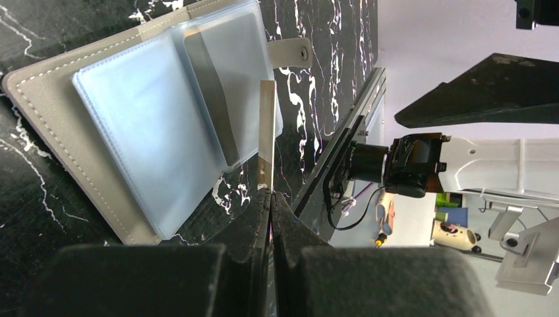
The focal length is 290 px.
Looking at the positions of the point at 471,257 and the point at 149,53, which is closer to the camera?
the point at 149,53

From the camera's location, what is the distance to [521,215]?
0.720m

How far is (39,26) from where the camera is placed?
0.107 metres

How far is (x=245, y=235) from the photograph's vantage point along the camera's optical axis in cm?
8.5

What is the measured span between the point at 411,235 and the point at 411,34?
249.6 centimetres

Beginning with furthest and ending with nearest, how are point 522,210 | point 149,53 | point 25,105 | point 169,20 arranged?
point 522,210, point 169,20, point 149,53, point 25,105

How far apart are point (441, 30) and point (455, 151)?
293mm

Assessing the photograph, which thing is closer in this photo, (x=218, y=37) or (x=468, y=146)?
(x=218, y=37)

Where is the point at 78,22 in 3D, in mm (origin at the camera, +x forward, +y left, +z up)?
(118, 82, 58)

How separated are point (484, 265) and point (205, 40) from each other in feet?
10.480

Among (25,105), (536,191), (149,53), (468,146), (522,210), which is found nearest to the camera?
(25,105)

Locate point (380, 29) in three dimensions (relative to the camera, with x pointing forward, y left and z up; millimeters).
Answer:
(589, -220, 274)

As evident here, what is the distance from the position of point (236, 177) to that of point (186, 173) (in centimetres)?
7.2

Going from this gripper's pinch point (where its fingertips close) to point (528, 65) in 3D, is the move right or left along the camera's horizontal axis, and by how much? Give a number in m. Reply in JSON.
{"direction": "right", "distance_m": 0.141}

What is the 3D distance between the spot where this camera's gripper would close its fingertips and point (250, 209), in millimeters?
38

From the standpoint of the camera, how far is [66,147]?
11.1 centimetres

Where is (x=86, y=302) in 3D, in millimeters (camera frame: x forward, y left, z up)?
(29, 20, -15)

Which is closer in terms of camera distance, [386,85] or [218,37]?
[218,37]

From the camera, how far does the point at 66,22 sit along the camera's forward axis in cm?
11.5

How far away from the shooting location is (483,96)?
0.154 meters

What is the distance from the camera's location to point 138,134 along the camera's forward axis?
126 mm

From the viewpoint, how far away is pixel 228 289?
4.1 centimetres

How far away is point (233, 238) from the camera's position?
83mm

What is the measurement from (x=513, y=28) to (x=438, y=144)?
0.290 meters

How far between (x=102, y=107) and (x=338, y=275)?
0.367 ft

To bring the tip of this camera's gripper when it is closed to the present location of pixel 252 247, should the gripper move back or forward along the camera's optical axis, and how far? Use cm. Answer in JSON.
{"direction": "back", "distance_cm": 7.7}

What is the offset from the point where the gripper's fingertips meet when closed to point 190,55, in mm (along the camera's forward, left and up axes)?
(3, 43, 74)
